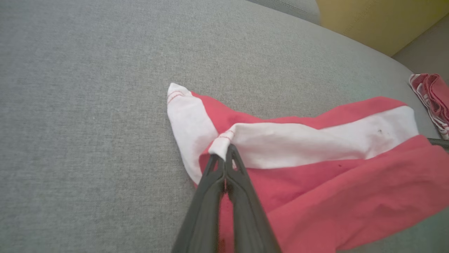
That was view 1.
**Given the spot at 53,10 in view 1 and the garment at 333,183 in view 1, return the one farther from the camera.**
spot at 53,10 in view 1

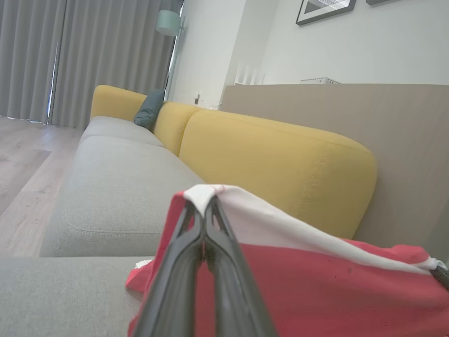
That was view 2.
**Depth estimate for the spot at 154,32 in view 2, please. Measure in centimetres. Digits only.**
331

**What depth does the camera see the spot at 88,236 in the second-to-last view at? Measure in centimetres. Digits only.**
10

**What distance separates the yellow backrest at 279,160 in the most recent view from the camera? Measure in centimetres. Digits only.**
77

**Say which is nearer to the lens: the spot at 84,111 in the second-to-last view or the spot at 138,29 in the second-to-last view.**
spot at 84,111 in the second-to-last view

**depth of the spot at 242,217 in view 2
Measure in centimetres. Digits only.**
11

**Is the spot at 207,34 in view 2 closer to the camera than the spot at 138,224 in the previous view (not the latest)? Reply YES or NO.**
NO

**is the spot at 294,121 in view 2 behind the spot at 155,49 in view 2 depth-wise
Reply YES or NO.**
NO

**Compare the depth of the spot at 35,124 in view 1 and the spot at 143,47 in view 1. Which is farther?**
spot at 143,47 in view 1

